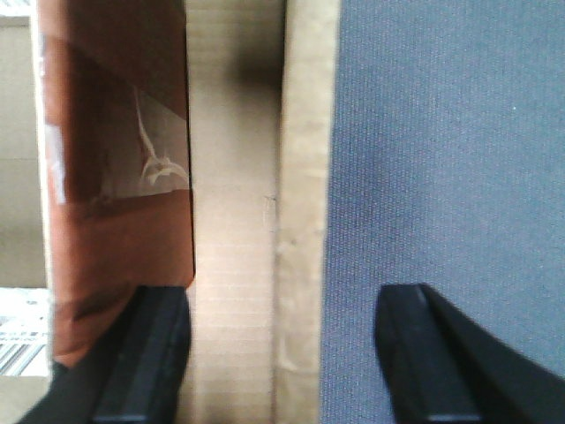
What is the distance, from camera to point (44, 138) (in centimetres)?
8.7

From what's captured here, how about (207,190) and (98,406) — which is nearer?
(98,406)

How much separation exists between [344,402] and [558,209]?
17.1 cm

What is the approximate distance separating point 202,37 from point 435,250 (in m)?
0.185

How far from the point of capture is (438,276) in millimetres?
262

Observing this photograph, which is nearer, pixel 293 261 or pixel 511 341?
pixel 293 261

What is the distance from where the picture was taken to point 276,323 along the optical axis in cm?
7.3

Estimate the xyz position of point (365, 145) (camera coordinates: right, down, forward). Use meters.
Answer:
(0.050, -0.031, 0.260)

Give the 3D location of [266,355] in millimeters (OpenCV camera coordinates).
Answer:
(-9, 93, 259)

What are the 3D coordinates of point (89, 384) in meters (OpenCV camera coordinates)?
(-0.032, 0.031, 0.073)

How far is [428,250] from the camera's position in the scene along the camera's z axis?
26.3cm

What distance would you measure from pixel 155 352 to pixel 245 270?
176mm

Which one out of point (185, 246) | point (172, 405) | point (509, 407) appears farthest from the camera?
point (185, 246)

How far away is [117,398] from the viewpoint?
7.0 cm

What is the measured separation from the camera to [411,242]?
26.4 cm

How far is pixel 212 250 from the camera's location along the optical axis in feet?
0.833

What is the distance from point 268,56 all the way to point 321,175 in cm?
20.4

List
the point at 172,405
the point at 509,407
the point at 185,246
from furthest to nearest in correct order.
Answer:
the point at 185,246 > the point at 172,405 > the point at 509,407

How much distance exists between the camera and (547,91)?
0.832 ft

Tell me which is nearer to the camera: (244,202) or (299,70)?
(299,70)

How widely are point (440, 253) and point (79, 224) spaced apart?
8.60 inches

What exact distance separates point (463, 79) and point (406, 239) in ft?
0.325

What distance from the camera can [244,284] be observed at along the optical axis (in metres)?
0.257
